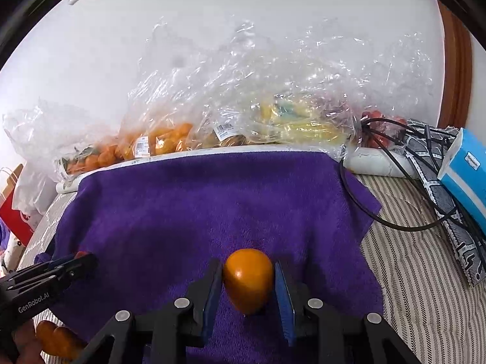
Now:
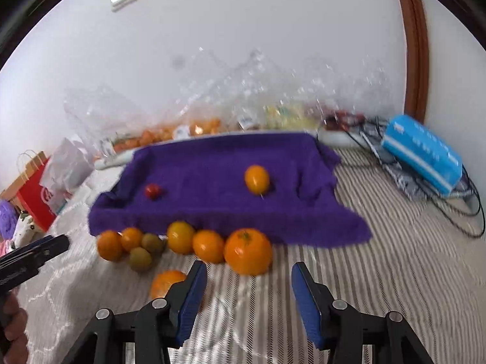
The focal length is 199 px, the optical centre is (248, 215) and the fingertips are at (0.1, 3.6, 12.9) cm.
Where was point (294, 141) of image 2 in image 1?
[303, 171]
